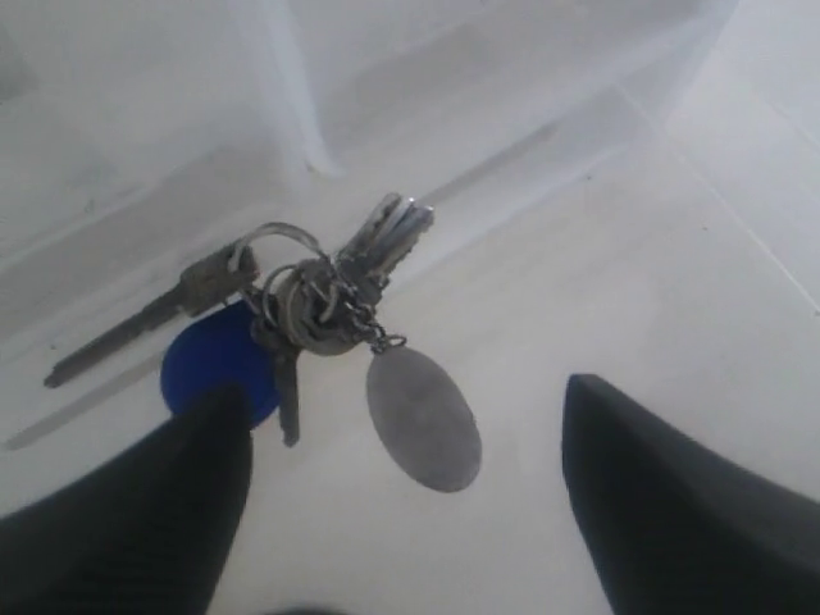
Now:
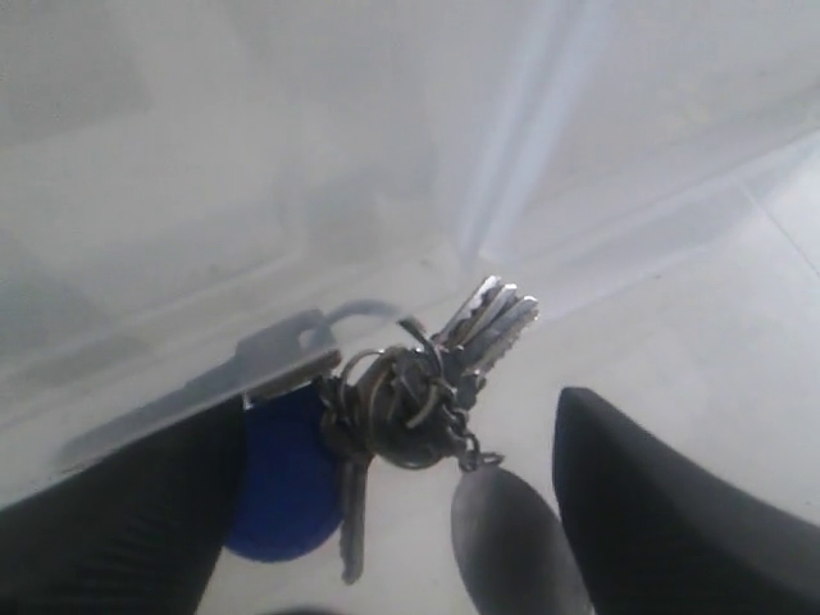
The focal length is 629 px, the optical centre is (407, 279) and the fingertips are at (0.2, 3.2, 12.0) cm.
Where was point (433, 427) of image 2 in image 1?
[342, 320]
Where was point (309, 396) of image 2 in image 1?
[241, 308]
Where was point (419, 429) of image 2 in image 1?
[331, 322]
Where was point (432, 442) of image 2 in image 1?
[344, 332]
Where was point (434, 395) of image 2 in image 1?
[335, 292]
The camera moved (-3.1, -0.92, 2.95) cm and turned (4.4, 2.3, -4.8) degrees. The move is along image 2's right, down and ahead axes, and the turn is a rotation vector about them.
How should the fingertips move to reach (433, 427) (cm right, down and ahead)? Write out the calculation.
Match in image 1: (342, 320)
Lens distortion: small
Without the rotation = (342, 320) rotated by (-4.4, -2.3, 4.8) degrees = (310, 362)
Parallax in x = 310 - 433 = -123 px
Pixels from centre = 310 - 407 = -97 px
Depth = (focal length * move right - pixels from centre * move ahead) / parallax = (629 * (-3.1) - (-97) * 2.95) / (-123) = (-1949.9 - (-286.15)) / (-123) = -1663.75 / (-123) = 13.5 cm
Right of the camera = (x - centre x) * depth / focal length = (433 - 407) * 13.5 / 629 = 0.6 cm
Down from the camera = (y - centre y) * depth / focal length = (427 - 279) * 13.5 / 629 = 3.2 cm
From the fingertips = (right, down, depth) - fingertips = (0.6, 3.2, 13.5) - (0.2, 3.2, 12.0) = (0.4, 0.0, 1.5) cm
Would closing now pinch that exact spot? maybe
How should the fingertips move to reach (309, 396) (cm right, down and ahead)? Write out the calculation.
Match in image 1: (241, 308)
Lens distortion: small
Without the rotation = (241, 308) rotated by (-4.4, -2.3, 4.8) degrees = (209, 342)
Parallax in x = 209 - 309 = -100 px
Pixels from centre = 209 - 407 = -198 px
Depth = (focal length * move right - pixels from centre * move ahead) / parallax = (629 * (-3.1) - (-198) * 2.95) / (-100) = (-1949.9 - (-584.1)) / (-100) = -1365.8 / (-100) = 13.7 cm
Right of the camera = (x - centre x) * depth / focal length = (309 - 407) * 13.7 / 629 = -2.1 cm
Down from the camera = (y - centre y) * depth / focal length = (396 - 279) * 13.7 / 629 = 2.5 cm
From the fingertips = (right, down, depth) - fingertips = (-2.1, 2.5, 13.7) - (0.2, 3.2, 12.0) = (-2.3, -0.7, 1.7) cm
Would closing now pinch that exact spot? no
